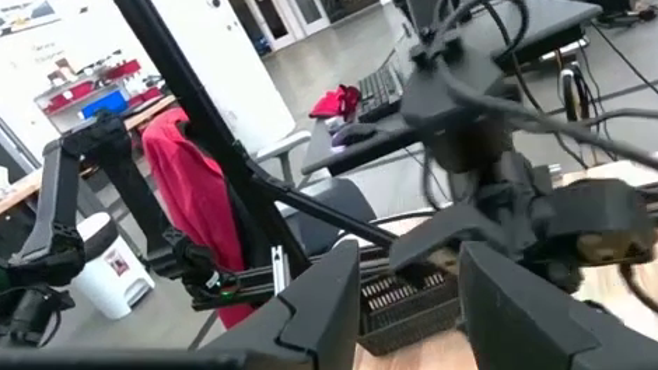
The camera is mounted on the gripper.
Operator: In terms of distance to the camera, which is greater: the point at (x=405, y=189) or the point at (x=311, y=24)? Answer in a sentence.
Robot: Between the point at (x=405, y=189) and the point at (x=311, y=24), the object deeper in the scene is the point at (x=311, y=24).
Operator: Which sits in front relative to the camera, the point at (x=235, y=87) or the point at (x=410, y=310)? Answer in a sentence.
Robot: Of the point at (x=235, y=87) and the point at (x=410, y=310), the camera is closer to the point at (x=410, y=310).
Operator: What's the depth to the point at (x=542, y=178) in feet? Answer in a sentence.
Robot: Looking through the camera, the point at (x=542, y=178) is about 2.3 feet away.
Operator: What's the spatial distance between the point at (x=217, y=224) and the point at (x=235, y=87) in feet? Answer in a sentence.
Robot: The distance from the point at (x=217, y=224) to the point at (x=235, y=87) is 10.4 feet.
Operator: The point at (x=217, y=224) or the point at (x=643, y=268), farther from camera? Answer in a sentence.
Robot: Looking at the point at (x=217, y=224) and the point at (x=643, y=268), the one further back is the point at (x=217, y=224).
